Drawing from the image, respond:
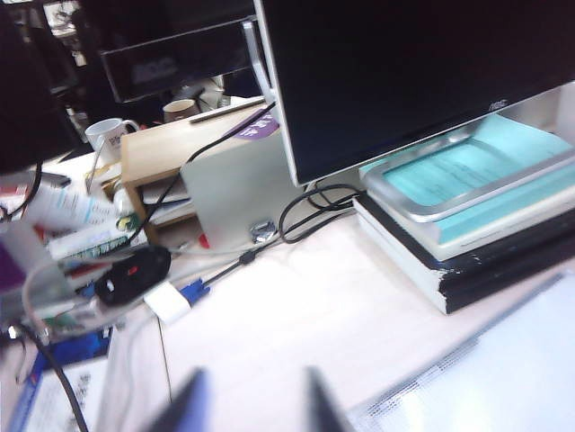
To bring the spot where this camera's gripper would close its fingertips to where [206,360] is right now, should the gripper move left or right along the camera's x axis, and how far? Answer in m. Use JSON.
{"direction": "left", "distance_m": 0.095}

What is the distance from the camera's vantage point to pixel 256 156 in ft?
1.918

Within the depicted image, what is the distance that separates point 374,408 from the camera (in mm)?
404

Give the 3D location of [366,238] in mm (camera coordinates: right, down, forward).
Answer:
(107, 32, 615)

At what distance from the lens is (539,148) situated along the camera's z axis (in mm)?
555

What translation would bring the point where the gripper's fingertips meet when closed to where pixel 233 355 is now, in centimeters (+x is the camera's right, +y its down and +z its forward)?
(-6.3, 12.5, 38.4)

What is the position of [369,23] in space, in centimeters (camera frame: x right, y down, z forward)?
(6.8, -17.6, 37.3)

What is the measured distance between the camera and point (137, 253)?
597 mm

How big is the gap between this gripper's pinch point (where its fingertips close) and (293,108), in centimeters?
32.3

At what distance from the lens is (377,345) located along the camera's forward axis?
461mm

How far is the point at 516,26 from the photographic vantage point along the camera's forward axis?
440mm

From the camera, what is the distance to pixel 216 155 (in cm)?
56.2

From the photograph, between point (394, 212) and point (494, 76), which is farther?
point (394, 212)

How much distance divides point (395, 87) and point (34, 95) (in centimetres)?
45.0

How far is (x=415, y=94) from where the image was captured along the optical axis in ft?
1.418

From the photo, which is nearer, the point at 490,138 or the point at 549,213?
the point at 549,213

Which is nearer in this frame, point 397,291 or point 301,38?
point 301,38

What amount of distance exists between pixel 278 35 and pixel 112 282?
1.334 ft

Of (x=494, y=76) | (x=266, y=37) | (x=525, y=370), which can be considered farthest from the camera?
(x=494, y=76)

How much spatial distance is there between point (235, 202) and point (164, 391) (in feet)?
0.894

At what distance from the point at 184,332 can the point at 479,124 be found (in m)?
0.514

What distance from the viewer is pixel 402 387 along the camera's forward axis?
416 millimetres

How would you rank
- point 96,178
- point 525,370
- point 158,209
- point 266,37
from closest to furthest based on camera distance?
point 266,37 → point 525,370 → point 158,209 → point 96,178

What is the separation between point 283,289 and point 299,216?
145 mm

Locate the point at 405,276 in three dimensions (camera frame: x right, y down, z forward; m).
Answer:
(0.146, 0.079, 0.538)

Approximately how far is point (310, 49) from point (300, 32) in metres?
0.017

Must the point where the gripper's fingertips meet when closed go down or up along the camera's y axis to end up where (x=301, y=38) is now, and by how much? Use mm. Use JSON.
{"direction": "up", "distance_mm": 193}
